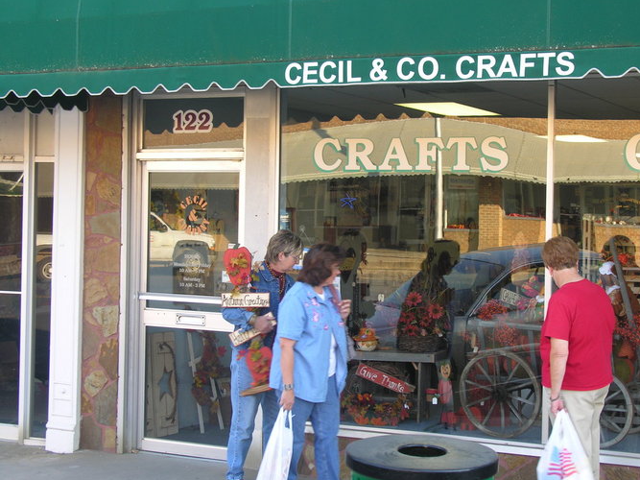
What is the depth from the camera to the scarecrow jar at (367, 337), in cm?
884.6
